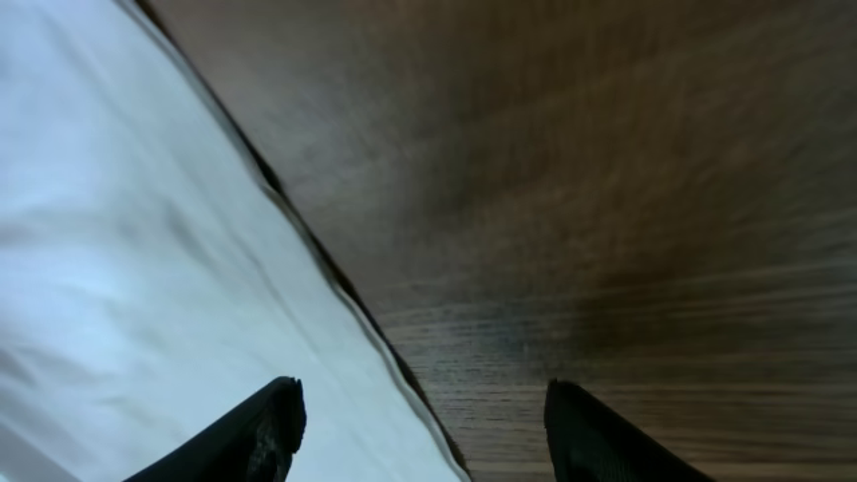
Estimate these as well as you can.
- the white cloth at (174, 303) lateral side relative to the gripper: left
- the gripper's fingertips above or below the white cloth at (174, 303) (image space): below
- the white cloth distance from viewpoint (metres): 0.16
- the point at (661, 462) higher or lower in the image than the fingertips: lower
